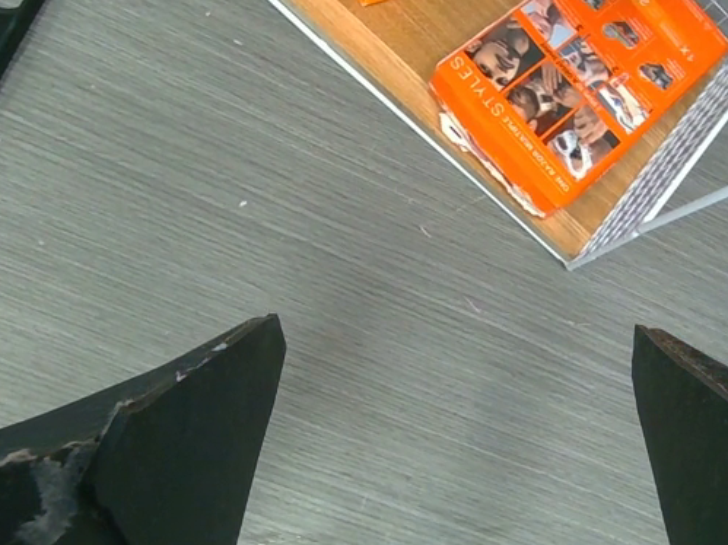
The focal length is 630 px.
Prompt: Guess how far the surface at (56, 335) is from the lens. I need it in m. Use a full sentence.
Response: The surface at (56, 335) has a depth from the camera of 0.312 meters.

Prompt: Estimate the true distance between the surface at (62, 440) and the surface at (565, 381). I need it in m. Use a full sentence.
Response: The 3D distance between the surface at (62, 440) and the surface at (565, 381) comes to 0.301 meters.

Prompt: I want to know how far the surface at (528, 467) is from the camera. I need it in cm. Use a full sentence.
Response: The surface at (528, 467) sits 32.9 centimeters from the camera.

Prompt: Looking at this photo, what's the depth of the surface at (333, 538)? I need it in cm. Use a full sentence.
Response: The z-distance from the camera to the surface at (333, 538) is 30.9 centimeters.

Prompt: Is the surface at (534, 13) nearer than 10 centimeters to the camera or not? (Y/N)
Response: N

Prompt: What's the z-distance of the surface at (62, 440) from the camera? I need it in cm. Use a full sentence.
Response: The surface at (62, 440) is at a depth of 8.4 centimeters.

